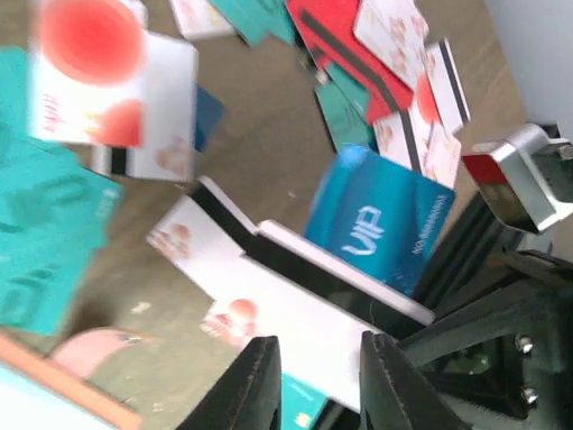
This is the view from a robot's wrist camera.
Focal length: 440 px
Q1. What distance separates the point at <422, 134> from the camera? Give it in centimeters.
A1. 39.9 cm

Q2. Camera-to-point at <493, 375> range? Give it in centimeters.
A2. 19.0 cm

Q3. From this vantage point, how far off is the point at <61, 256>? Give it in centimeters.
A3. 23.7 cm

Q4. What depth does the camera see the point at <150, 325> at? Give it in centimeters.
A4. 26.5 cm

Q5. What's the depth of the point at <113, 127> in this frame? Give it in centimeters.
A5. 25.1 cm

Q6. Is the point at <325, 79> nearer to the camera than the point at <165, 334>, or the other way round?
A6. The point at <165, 334>

